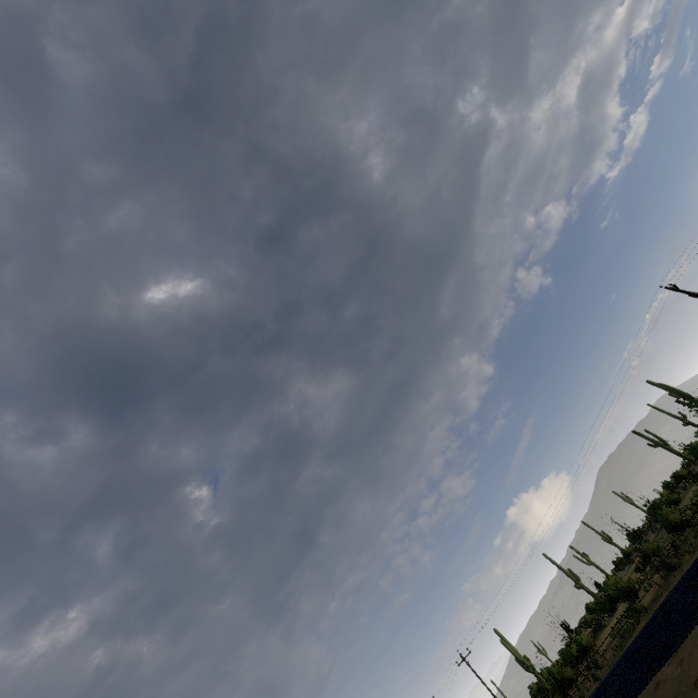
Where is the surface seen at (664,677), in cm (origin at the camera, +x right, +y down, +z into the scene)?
(1269, 1321, 1402)

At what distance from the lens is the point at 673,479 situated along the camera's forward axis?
51.6 meters

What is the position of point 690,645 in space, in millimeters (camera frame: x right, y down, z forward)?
(13295, 11514, 13570)

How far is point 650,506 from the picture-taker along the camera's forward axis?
50.3 metres

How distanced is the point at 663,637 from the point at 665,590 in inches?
307

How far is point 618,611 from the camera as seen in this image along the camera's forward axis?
116 feet

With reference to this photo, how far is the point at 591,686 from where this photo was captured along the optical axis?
25953 mm

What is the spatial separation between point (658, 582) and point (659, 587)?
145 centimetres

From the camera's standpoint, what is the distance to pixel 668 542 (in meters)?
31.4

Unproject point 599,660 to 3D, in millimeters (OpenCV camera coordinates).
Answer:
(18680, 23239, 26047)

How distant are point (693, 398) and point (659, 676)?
131 feet

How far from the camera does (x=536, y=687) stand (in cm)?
6606

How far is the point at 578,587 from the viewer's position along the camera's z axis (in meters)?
60.0

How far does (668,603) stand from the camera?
19.8 meters

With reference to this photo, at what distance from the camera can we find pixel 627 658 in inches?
817
